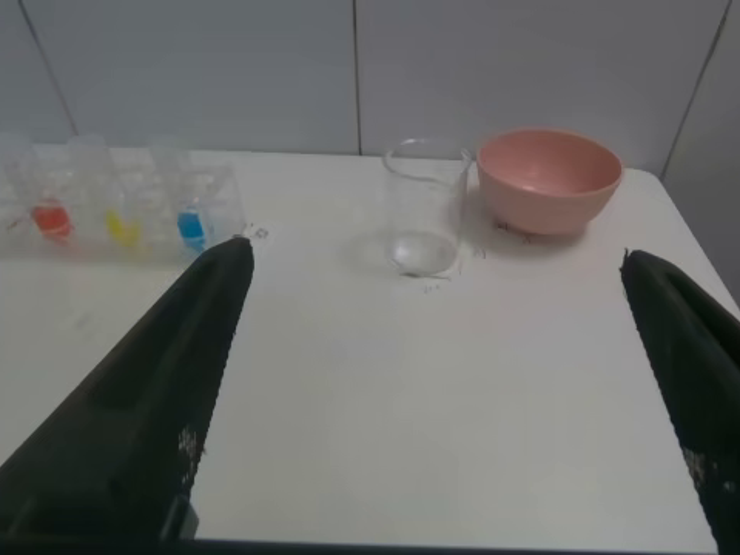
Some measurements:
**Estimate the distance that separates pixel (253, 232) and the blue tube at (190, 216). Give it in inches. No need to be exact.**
Approx. 3 inches.

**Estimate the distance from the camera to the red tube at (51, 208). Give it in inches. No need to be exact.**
Approx. 20 inches.

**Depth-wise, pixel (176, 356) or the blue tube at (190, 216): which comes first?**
Pixel (176, 356).

